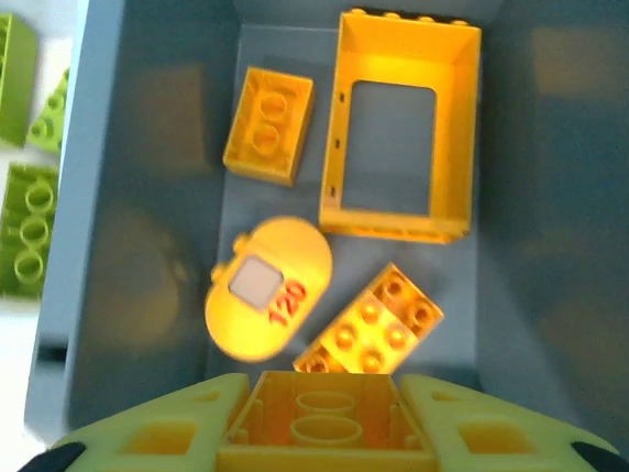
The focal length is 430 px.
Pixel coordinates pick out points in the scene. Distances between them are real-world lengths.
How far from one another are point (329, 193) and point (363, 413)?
0.14m

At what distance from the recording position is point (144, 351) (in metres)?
0.14

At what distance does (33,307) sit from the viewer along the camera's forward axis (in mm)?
184

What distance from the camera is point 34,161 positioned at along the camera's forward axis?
0.746ft

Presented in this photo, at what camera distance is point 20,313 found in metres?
0.18

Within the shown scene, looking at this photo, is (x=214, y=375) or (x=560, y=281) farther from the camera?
(x=214, y=375)

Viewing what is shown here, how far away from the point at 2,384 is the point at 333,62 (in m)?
0.24

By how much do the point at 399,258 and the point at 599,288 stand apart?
0.10 m

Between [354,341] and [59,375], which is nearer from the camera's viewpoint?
[59,375]

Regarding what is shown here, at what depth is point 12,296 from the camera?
195 millimetres

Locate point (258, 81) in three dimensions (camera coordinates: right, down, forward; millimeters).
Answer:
(-27, -74, 208)

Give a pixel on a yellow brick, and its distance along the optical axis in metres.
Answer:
(322, 452), 0.061 metres

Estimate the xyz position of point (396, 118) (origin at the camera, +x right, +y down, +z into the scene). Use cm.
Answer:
(4.3, -6.1, 22.4)

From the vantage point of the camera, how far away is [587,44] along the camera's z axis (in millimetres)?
132

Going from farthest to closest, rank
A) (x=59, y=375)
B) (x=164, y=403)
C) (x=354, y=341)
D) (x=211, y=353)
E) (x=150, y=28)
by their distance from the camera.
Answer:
(x=211, y=353) > (x=354, y=341) > (x=150, y=28) > (x=59, y=375) > (x=164, y=403)

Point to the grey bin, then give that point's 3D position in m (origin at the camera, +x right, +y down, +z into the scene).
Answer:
(537, 188), at (0.082, -0.018, 0.158)

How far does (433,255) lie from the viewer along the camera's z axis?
0.21 meters

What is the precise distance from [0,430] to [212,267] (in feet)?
0.43

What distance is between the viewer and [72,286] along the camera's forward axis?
4.01 inches
